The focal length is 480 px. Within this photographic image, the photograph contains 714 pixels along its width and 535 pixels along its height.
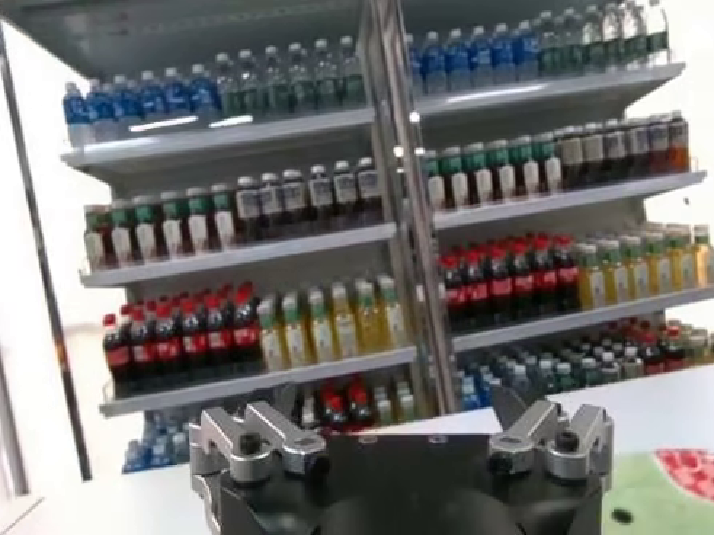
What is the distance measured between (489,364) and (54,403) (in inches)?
66.83

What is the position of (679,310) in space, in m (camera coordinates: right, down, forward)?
(1.297, 0.172, 1.889)

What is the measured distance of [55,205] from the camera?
5.900 feet

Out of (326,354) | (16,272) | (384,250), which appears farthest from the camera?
(16,272)

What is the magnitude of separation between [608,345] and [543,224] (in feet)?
1.551

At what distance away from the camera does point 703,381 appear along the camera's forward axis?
627mm

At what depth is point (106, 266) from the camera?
1338mm

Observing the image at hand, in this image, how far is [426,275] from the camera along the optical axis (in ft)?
4.130

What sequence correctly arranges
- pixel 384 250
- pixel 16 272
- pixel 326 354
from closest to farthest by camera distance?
pixel 326 354
pixel 384 250
pixel 16 272

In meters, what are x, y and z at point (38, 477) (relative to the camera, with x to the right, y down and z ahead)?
(-1.289, 0.850, 1.930)

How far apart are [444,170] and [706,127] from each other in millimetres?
1394

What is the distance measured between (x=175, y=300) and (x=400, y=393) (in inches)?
28.77

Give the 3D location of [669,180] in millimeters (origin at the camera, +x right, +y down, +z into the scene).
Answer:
(940, -259, 1420)

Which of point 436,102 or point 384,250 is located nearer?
point 436,102

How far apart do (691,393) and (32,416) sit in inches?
86.99

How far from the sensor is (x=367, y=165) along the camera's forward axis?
1392 mm

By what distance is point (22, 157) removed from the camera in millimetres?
1191

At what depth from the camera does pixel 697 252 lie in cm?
143.7

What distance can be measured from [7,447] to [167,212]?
4.353 feet

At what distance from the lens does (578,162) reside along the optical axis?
142.8 cm

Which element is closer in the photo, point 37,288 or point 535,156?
point 535,156

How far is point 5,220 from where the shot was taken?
74.03 inches
